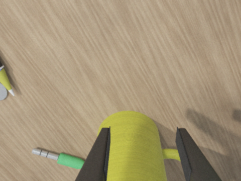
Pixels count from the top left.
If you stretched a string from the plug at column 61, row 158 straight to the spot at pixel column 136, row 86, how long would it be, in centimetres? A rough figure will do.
12

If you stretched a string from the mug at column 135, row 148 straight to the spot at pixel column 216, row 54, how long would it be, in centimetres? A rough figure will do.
11

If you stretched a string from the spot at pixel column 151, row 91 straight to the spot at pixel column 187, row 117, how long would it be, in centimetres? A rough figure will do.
5

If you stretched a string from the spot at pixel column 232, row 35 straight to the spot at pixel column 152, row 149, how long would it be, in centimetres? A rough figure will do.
12

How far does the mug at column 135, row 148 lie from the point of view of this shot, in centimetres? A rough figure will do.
21

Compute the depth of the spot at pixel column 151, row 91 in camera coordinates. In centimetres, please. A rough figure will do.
25

